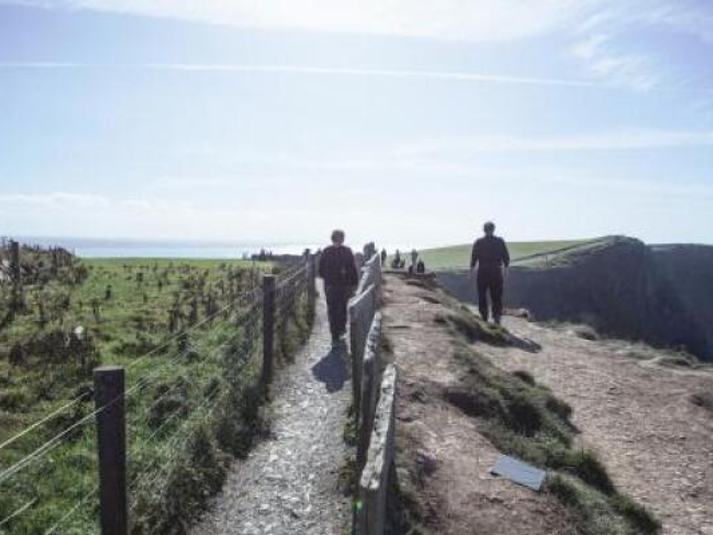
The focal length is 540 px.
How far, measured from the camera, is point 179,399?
28.0ft

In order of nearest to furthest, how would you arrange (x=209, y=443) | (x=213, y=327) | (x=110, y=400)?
(x=110, y=400) < (x=209, y=443) < (x=213, y=327)

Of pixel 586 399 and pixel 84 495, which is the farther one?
pixel 586 399

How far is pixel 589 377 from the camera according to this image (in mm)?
12756

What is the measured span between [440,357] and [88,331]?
26.2ft

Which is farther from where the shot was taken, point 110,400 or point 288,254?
point 288,254

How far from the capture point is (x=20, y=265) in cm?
1993

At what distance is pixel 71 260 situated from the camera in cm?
2557

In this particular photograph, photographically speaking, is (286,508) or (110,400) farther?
(286,508)

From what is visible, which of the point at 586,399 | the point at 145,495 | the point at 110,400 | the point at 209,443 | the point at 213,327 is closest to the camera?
the point at 110,400

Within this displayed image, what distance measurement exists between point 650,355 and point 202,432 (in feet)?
48.9

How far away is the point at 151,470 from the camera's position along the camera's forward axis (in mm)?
6674

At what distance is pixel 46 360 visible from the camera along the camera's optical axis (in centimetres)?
1024

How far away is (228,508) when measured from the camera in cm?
638

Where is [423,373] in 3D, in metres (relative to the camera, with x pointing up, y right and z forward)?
(-1.98, 1.24, 10.08)

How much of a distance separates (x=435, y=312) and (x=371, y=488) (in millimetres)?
12630

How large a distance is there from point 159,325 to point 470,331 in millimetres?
8306

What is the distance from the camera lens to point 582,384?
40.0ft

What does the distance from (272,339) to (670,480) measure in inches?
280

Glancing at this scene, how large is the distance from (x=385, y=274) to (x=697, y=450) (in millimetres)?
18102

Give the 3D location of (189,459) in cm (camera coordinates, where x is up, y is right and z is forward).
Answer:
(-244, -212, 684)

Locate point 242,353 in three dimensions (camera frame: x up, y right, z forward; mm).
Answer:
(-1735, -2280, 10826)

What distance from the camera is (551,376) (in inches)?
498
